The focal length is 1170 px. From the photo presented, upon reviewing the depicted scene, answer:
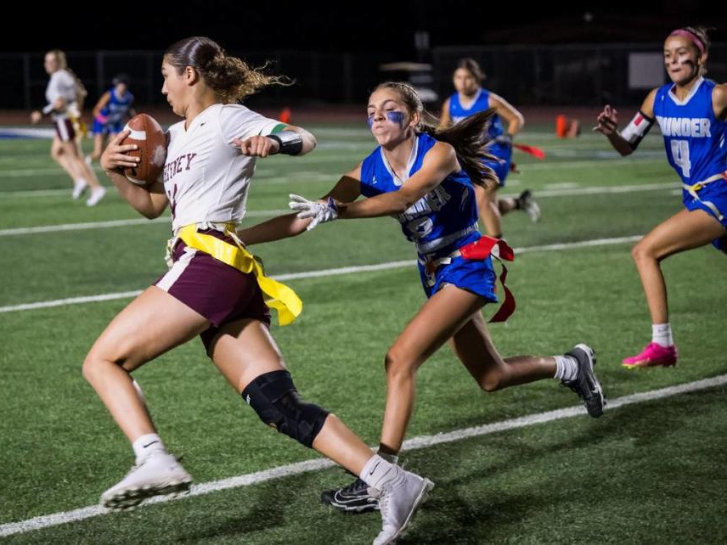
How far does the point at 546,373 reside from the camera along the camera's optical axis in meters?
5.46

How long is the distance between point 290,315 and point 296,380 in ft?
7.36

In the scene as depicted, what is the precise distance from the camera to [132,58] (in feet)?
147

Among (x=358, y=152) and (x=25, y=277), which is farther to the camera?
(x=358, y=152)

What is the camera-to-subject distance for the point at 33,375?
6832 millimetres

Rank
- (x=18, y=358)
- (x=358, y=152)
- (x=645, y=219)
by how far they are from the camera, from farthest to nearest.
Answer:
(x=358, y=152), (x=645, y=219), (x=18, y=358)

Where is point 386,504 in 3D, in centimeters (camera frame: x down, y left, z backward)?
(81, -8, -407)

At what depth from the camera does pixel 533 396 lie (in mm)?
6320

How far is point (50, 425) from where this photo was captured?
5825 mm

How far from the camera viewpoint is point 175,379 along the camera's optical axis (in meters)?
6.73

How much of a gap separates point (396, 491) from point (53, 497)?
1.56 metres

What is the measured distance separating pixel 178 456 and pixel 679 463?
223 centimetres

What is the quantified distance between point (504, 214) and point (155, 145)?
28.1 feet

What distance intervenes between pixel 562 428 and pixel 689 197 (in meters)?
2.01

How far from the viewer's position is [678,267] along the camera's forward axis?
10.2 meters

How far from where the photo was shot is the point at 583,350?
223 inches

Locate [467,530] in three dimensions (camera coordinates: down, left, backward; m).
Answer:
(0.97, -0.39, -4.40)

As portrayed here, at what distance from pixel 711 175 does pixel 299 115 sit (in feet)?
119

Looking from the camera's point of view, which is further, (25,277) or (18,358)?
(25,277)

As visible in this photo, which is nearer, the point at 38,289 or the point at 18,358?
the point at 18,358

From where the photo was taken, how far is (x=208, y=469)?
5.11 meters

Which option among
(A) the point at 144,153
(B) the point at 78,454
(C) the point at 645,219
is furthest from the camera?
(C) the point at 645,219

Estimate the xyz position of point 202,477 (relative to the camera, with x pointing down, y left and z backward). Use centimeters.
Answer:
(88, 69, -501)
